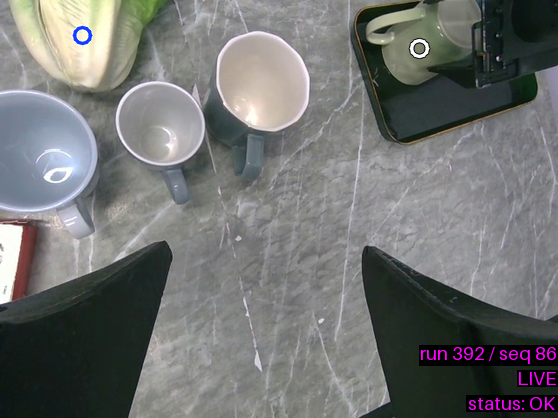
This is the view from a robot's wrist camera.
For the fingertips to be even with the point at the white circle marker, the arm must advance 0.333 m.
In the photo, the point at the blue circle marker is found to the left of the gripper.
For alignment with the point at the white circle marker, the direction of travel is right.
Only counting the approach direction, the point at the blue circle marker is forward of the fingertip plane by 0.199 m.
